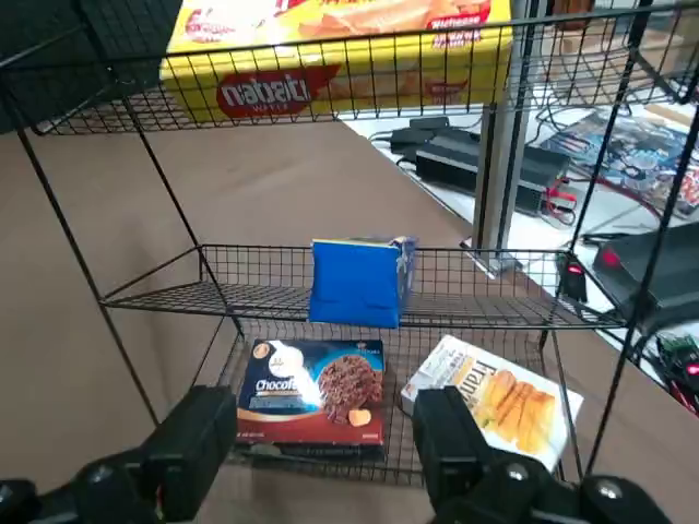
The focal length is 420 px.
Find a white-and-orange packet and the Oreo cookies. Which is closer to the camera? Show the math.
White-and-orange packet: at (497, 402), depth ≈ 42.9 cm
Oreo cookies: at (356, 283), depth ≈ 26.4 cm
Compare the depths: 26.4 < 42.9
Closer to the camera: Oreo cookies
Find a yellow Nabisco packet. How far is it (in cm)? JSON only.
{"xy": [338, 64], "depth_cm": 22.4}
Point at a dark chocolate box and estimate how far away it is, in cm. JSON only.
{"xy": [310, 395], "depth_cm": 44.8}
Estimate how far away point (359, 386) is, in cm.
44.9
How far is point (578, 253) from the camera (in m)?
0.634
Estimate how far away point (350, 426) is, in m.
0.419
